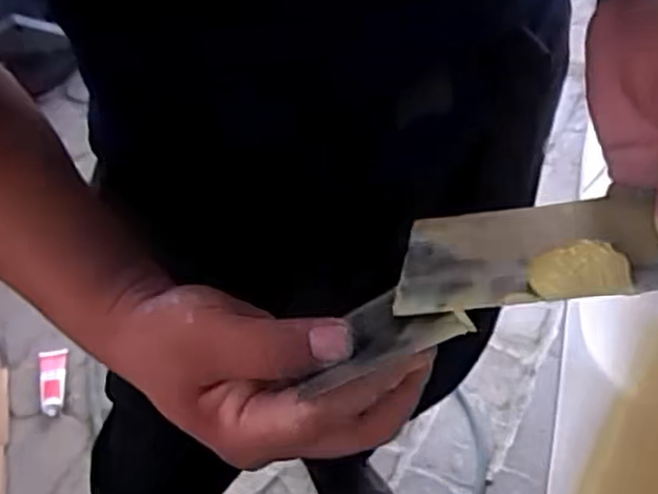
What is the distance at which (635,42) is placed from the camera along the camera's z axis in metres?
0.337

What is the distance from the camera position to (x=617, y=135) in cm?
38.5

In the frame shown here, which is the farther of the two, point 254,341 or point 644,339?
point 644,339

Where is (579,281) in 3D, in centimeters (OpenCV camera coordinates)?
(9.6, 1.3, 29.6)

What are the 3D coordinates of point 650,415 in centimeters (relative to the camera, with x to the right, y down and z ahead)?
(22.9, 12.1, 55.7)

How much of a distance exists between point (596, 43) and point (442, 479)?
103.8 centimetres

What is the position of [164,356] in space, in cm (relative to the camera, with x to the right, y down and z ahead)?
(-7.5, 5.0, 33.3)

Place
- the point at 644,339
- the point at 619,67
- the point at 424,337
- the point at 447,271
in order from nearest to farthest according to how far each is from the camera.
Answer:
the point at 424,337 → the point at 447,271 → the point at 619,67 → the point at 644,339

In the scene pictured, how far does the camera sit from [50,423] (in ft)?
4.353

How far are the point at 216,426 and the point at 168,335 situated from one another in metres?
0.046

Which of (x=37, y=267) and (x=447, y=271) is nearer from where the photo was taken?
(x=447, y=271)

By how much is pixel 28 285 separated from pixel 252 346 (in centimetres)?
15.0

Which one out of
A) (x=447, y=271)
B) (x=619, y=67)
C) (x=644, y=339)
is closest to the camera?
(x=447, y=271)

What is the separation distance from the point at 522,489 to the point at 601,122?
1.014 m

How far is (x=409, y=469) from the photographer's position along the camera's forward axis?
1.289 m

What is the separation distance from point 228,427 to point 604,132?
24.3cm

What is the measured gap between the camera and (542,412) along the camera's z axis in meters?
1.354

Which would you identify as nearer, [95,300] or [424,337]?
[424,337]

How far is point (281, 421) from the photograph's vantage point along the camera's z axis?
0.307 m

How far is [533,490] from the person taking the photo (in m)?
1.276

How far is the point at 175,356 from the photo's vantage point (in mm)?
328

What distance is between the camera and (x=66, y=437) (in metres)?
1.304

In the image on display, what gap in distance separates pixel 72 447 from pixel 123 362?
104.7cm
